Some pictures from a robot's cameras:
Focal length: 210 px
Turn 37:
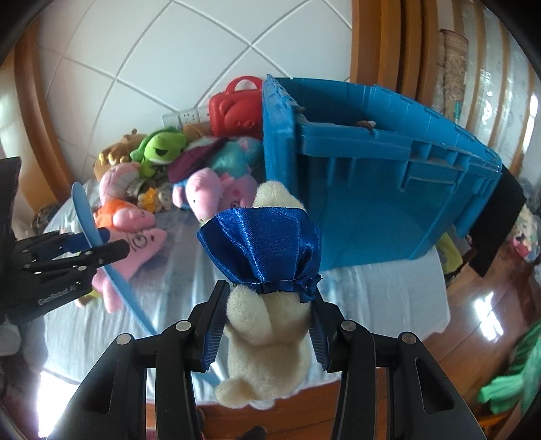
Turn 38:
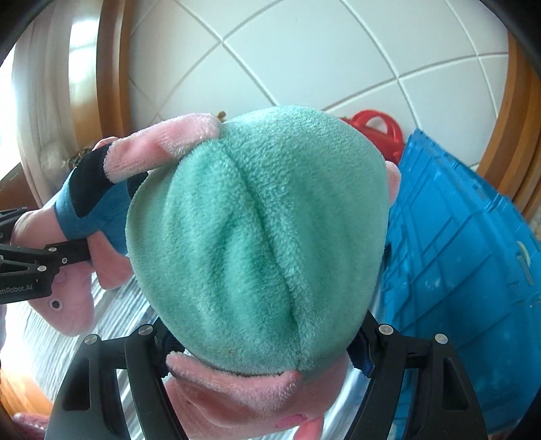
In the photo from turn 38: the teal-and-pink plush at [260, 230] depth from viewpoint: 5.5 centimeters
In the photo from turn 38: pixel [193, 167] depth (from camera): 5.6 centimeters
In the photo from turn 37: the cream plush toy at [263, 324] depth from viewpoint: 9.1 centimeters
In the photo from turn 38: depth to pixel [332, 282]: 6.0 centimeters
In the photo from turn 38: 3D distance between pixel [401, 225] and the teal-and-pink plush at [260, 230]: 36.4 centimeters
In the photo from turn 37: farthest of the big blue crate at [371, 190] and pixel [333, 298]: Pixel [333, 298]
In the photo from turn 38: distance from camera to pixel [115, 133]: 69.6 centimeters
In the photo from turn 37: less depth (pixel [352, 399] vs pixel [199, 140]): Pixel [352, 399]
